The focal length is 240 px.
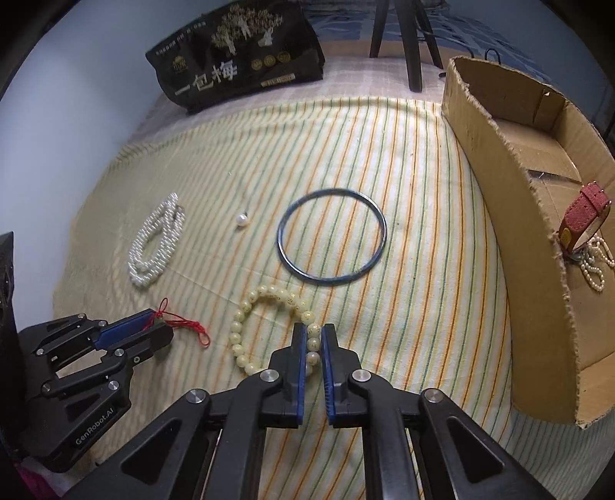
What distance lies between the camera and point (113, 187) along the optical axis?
27.0cm

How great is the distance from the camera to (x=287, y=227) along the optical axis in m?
0.160

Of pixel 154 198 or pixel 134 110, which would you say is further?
pixel 134 110

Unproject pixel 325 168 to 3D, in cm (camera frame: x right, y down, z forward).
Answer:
(1.2, -7.6, 17.1)

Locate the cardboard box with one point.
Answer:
[511,215]

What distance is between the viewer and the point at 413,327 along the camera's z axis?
0.118 m

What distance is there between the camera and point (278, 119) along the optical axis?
212 mm

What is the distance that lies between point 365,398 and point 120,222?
320 millimetres

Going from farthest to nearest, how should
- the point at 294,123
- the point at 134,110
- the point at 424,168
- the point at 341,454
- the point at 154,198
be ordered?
the point at 134,110 → the point at 154,198 → the point at 294,123 → the point at 424,168 → the point at 341,454

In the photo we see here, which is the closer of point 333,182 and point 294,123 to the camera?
point 333,182

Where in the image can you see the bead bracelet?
(242, 314)

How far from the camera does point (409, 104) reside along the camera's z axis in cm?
17.0

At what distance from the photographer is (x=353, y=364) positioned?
8.8 cm

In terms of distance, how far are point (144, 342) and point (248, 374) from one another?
0.248ft

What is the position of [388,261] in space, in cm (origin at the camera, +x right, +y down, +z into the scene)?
(4.7, -0.3, 13.5)

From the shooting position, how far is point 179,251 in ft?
0.593

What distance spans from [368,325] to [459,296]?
0.057m

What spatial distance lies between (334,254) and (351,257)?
1.1 cm

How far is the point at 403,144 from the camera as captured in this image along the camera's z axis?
0.163 meters
